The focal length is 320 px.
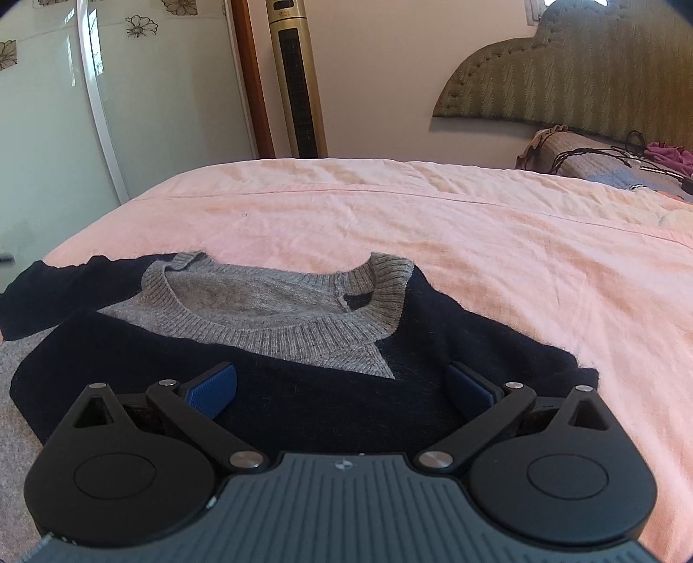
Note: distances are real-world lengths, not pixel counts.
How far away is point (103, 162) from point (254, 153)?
2.570 feet

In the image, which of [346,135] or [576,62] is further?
[346,135]

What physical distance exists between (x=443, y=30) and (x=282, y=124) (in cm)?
78.0

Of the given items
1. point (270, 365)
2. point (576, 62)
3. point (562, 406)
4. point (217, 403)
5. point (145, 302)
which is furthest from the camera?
point (576, 62)

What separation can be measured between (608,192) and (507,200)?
18.4 centimetres

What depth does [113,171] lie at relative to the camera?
67.3 centimetres

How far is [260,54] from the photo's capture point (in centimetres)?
107.8

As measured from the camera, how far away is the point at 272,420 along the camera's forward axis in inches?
4.73

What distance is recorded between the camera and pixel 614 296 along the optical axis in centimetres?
17.1

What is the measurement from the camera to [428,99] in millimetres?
991

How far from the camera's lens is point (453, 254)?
0.237 meters

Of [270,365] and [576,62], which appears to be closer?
[270,365]

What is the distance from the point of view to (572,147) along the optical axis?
25.55 inches

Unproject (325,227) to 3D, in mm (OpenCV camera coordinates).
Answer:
(-18, -61, 303)

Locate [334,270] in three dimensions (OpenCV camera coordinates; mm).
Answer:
(-7, -16, 241)

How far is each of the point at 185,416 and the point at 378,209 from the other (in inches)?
11.14

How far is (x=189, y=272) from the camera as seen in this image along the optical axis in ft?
0.779

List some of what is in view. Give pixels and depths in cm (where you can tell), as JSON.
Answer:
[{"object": "pink bed sheet", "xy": [477, 243], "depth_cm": 24.7}, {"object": "small navy sweater", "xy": [303, 390]}, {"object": "glass door", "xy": [65, 108]}, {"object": "padded headboard", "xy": [585, 74]}, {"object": "grey ribbed collar", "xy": [303, 334], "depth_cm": 16.5}, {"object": "gold tower fan", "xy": [299, 78], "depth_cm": 90.2}]
